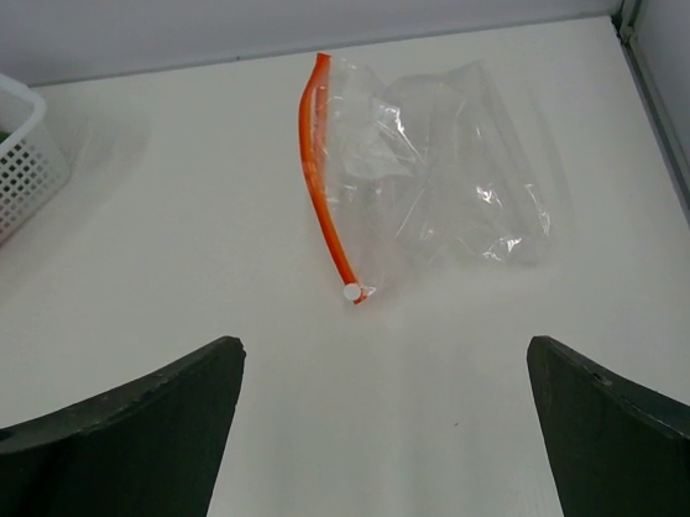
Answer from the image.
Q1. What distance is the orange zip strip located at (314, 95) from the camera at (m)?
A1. 0.433 meters

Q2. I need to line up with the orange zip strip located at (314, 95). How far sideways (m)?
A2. 0.068 meters to the left

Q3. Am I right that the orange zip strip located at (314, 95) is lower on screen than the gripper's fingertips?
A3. no

